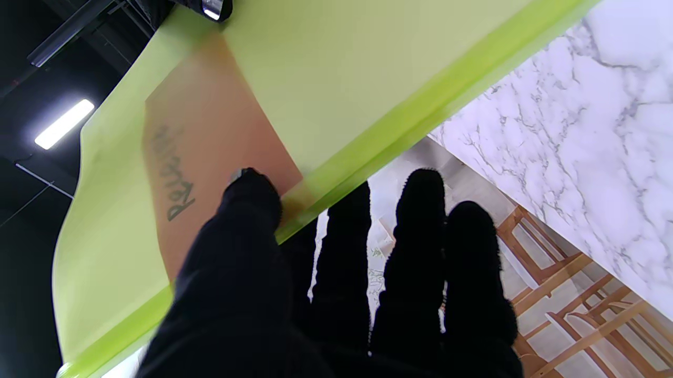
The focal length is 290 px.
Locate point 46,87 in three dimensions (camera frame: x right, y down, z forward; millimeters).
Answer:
(-2840, -1137, 2822)

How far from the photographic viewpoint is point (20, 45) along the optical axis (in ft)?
9.297

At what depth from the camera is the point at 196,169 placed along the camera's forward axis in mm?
157

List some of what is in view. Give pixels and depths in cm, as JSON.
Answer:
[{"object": "receipt", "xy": [210, 158], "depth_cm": 15.4}]

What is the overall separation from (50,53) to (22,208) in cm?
247.1

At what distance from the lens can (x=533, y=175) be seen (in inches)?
13.80

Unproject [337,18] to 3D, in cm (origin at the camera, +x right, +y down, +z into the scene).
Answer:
(0.4, -8.7, 13.7)

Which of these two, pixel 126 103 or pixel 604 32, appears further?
pixel 126 103

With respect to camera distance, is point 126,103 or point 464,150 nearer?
point 126,103

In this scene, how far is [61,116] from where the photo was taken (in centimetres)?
260.5

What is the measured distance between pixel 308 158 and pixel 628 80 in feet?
0.730

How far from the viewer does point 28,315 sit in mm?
1955

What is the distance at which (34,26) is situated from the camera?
2.983 m

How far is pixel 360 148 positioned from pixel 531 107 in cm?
26.4

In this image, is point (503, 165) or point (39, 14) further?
point (39, 14)

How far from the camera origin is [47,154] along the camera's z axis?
2658 mm

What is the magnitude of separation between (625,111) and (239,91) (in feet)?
0.860

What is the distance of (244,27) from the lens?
174 millimetres
